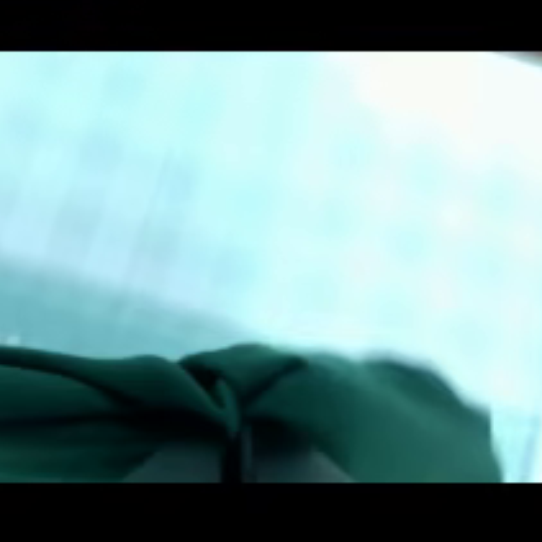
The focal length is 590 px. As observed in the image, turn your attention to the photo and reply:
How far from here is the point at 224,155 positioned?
0.56 metres

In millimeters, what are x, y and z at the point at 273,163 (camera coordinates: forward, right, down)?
(574, 2, -104)

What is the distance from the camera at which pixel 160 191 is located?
1.762 ft

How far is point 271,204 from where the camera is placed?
0.56 meters

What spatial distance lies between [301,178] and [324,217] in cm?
4.3

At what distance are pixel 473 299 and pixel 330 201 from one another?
0.17m

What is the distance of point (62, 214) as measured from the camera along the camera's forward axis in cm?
51.5

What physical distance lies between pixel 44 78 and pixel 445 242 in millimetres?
413

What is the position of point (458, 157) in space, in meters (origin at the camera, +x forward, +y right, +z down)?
(0.612, 0.187, -0.113)

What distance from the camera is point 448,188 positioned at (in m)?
0.60

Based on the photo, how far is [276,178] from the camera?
56.6 cm

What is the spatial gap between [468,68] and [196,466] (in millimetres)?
600

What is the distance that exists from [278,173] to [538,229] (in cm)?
26.7

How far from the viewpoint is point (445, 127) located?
616 mm

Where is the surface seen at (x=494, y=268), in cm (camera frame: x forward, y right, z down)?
(59.6, 21.8, -0.2)

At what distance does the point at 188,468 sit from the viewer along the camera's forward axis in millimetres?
134

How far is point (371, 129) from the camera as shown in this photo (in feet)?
1.96

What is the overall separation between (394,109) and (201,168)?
0.20 metres
